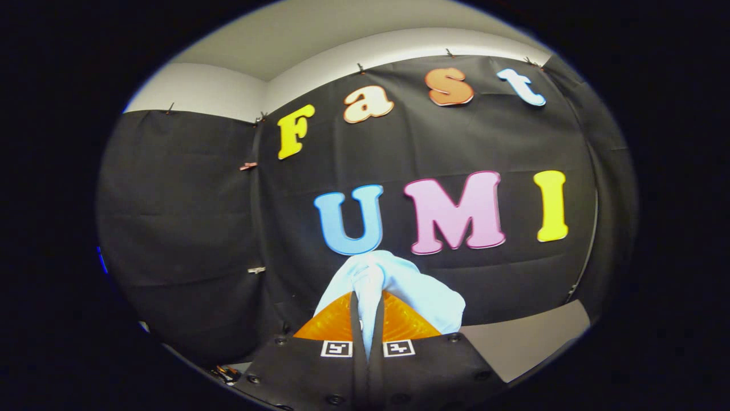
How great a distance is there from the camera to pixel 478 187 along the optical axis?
562 millimetres

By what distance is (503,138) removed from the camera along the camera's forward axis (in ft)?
1.649

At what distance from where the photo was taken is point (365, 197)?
0.718 meters

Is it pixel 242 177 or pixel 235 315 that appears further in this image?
pixel 242 177

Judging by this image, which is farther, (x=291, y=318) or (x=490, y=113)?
(x=291, y=318)

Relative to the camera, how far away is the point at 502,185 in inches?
20.65

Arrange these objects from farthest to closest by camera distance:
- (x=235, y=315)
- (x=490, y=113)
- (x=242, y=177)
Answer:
(x=242, y=177), (x=235, y=315), (x=490, y=113)

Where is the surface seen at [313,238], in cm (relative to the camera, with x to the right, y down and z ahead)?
(-25.7, 13.4, 81.8)

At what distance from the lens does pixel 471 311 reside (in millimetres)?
566

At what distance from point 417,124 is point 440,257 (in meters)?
0.576

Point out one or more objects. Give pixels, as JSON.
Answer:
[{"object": "desk", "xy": [530, 337]}]

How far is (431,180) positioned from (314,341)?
643mm

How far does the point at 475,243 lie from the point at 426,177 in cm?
32.0

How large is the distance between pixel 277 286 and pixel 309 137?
0.948 meters

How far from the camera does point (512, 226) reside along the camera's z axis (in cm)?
51.5

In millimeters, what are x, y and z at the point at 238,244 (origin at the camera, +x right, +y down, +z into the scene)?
(-720, 196, 826)

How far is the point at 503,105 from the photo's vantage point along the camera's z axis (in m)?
0.474

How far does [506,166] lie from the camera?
0.512 meters
